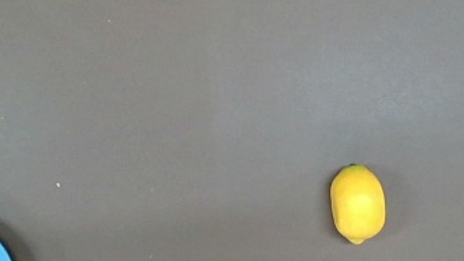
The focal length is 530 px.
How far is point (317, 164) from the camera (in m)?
0.65
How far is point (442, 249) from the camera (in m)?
0.65
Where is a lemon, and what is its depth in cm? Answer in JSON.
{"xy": [358, 191], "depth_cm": 59.9}
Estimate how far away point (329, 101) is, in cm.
64.4
